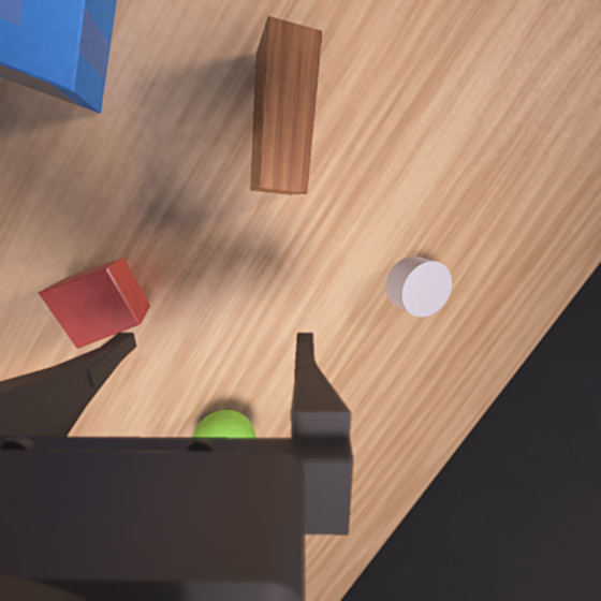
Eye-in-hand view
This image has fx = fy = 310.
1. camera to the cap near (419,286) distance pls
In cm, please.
20.7 cm
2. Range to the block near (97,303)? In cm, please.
14.7 cm
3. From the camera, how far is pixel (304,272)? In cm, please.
20.5 cm
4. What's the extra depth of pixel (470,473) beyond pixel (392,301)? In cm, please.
22.0 cm
